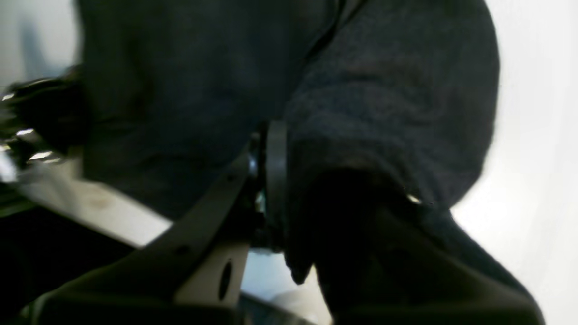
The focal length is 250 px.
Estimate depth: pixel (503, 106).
14.3 cm or so.
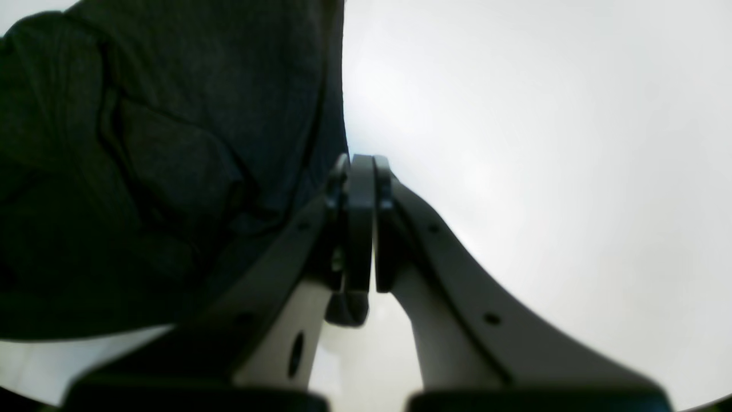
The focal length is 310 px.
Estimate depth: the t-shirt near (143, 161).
18.1 cm or so.
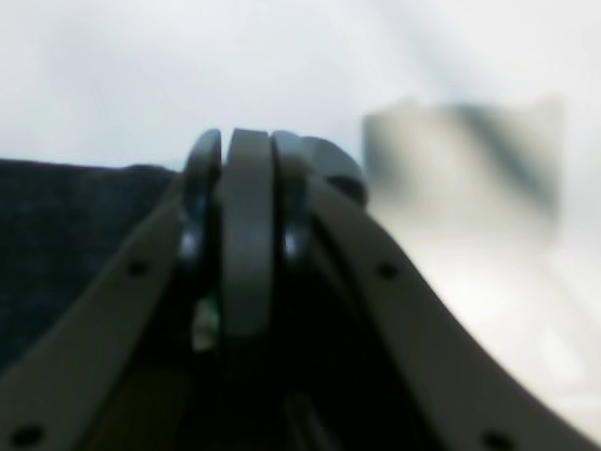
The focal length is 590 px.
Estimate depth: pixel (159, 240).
9.1 cm or so.
